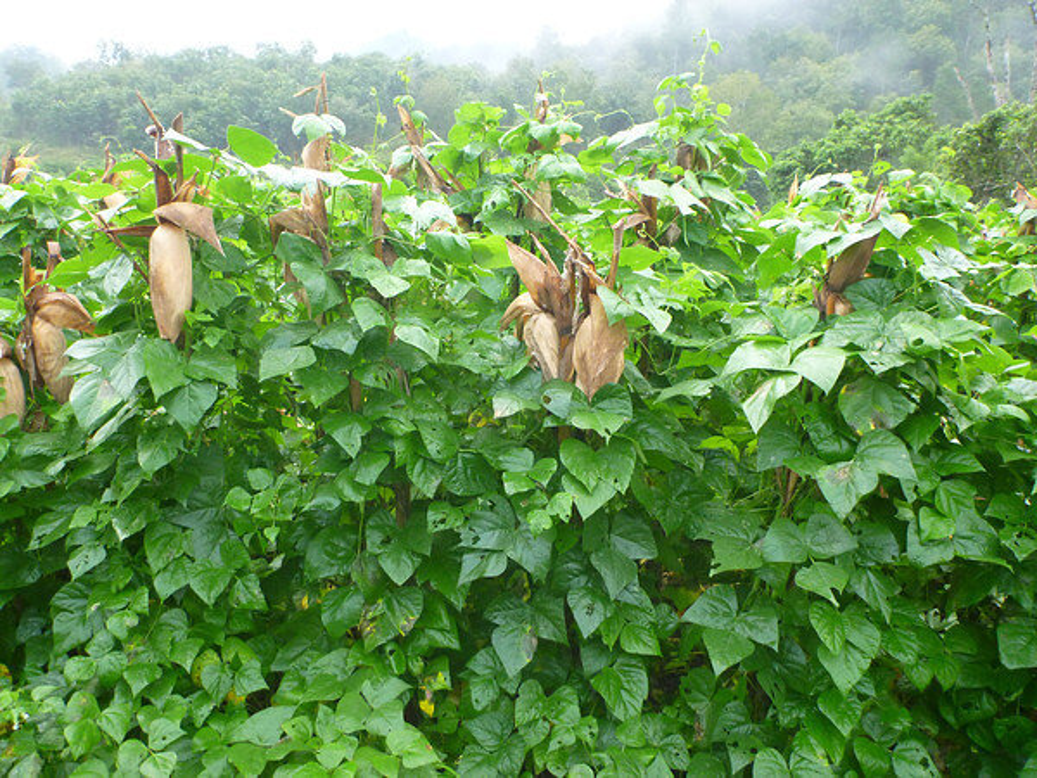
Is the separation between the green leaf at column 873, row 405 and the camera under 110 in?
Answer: yes
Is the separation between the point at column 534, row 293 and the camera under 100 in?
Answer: yes
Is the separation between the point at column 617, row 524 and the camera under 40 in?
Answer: no
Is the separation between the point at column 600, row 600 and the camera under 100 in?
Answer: yes
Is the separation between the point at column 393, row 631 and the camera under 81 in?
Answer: yes
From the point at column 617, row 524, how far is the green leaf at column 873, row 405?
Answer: 504 mm
